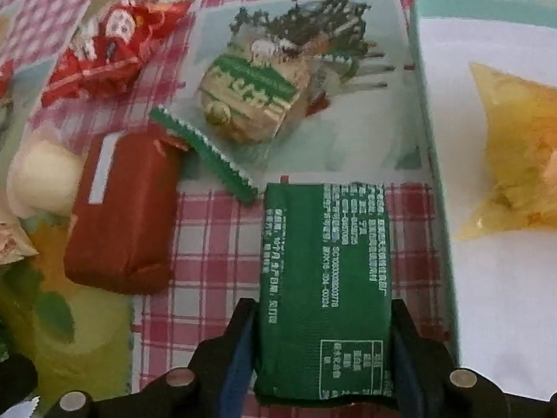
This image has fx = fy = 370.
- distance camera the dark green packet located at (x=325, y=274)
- ~4 inches
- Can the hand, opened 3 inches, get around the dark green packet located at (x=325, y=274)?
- Yes
